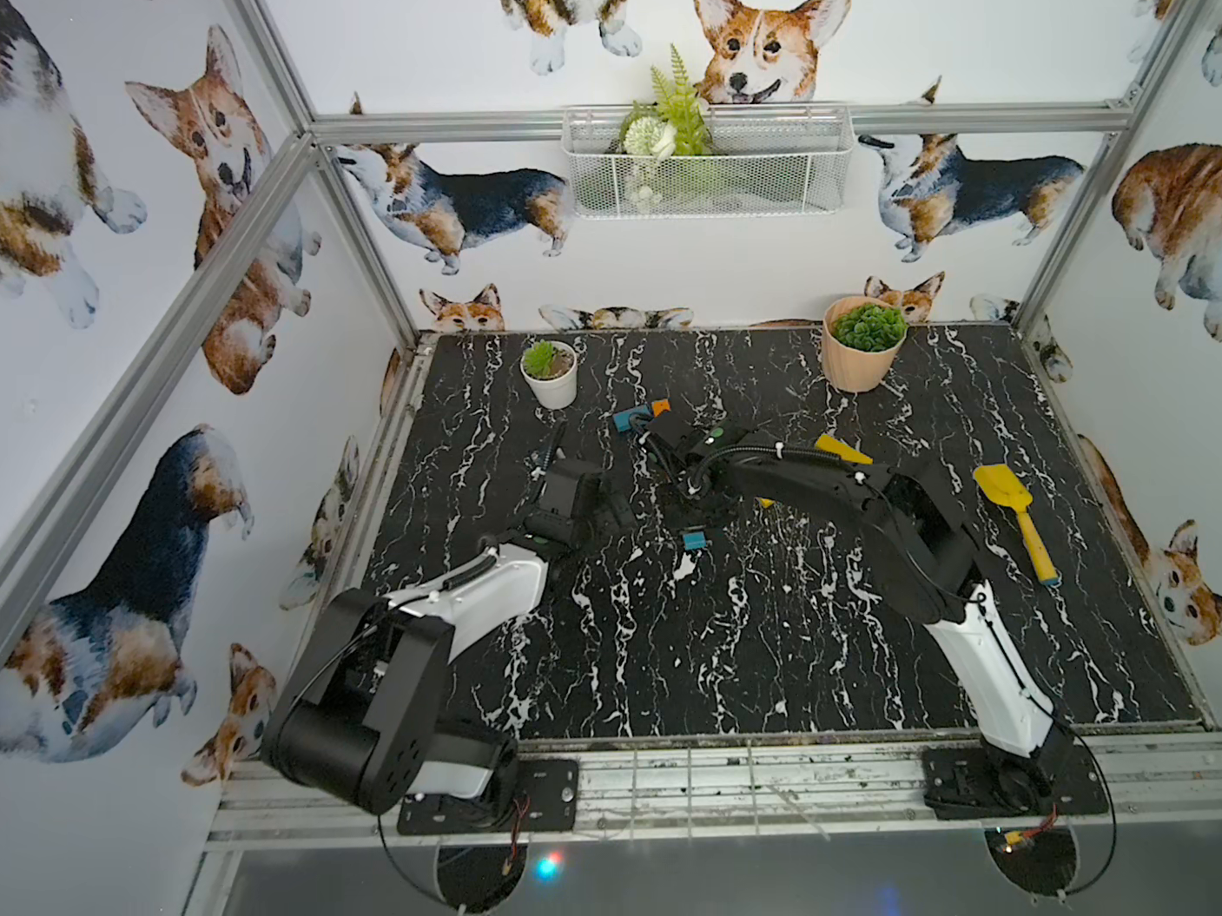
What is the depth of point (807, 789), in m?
0.766
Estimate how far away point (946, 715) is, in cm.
81.3
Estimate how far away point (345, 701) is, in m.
0.454
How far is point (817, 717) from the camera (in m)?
0.810
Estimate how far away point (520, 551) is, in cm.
64.9
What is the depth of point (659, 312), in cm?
125.6
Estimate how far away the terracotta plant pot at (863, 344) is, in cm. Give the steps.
Actual size: about 13.3 cm
Endpoints: (822, 344), (904, 344)
Size in pixels = 904 - 822 = 82 px
Focal length: about 650 px
Depth = focal length * actual size / size in pixels = 650 * 13.3 / 82 = 105.4 cm
